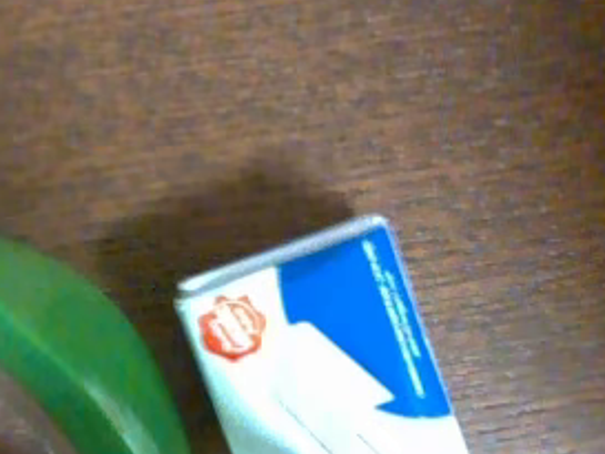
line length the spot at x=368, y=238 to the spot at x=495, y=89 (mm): 36
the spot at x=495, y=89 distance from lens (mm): 121
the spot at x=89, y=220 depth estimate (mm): 111
